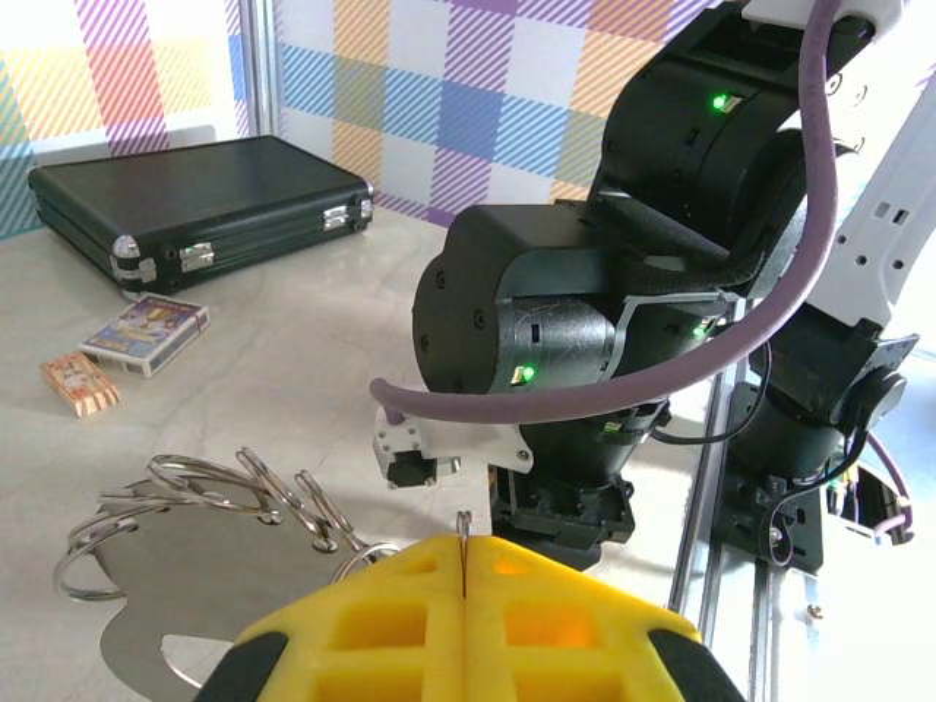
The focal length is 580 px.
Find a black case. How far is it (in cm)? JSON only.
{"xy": [167, 220], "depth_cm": 53.0}
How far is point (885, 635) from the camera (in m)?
0.351
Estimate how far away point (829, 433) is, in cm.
39.4
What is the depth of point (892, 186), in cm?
31.6
